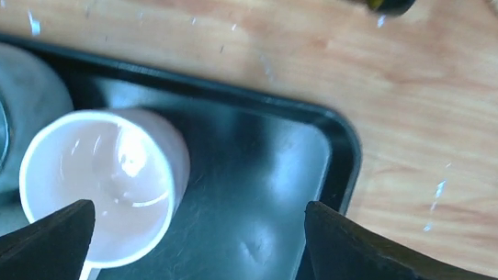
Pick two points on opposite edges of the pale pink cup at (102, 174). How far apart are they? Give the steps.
Actual size: about 8.6 cm
Edge pixels: (68, 114), (147, 253)
Size in pixels = sqrt((147 - 68)^2 + (253 - 114)^2) = 160 px
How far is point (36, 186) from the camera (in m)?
0.204
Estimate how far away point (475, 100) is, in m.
0.257
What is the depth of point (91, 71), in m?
0.264
